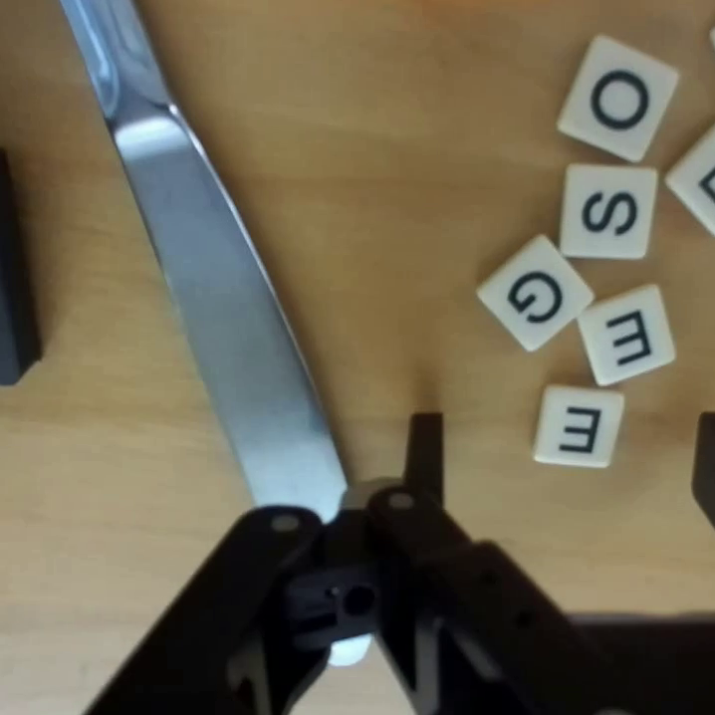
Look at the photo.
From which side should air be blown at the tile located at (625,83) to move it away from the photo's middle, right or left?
Left
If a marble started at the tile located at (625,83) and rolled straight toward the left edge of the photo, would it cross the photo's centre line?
Yes
